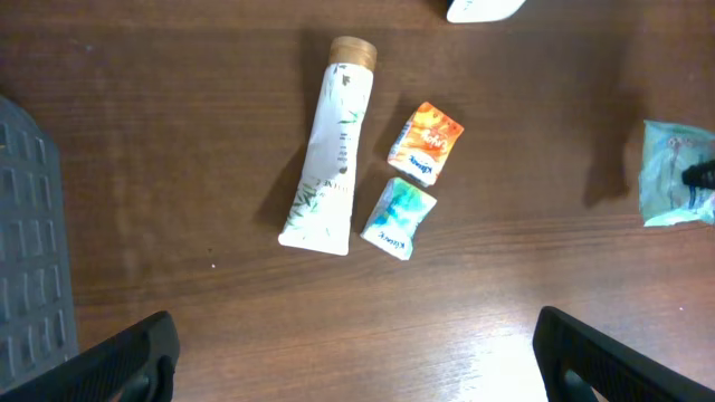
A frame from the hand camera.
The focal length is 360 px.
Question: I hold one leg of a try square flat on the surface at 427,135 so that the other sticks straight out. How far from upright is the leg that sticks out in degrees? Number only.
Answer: 16

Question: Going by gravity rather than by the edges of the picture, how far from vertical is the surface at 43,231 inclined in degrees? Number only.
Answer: 12

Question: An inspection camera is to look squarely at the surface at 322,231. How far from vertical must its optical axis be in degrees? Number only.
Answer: 23

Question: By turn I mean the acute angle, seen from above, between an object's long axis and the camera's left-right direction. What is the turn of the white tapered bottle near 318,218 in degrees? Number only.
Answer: 79

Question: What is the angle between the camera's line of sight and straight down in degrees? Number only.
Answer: 13

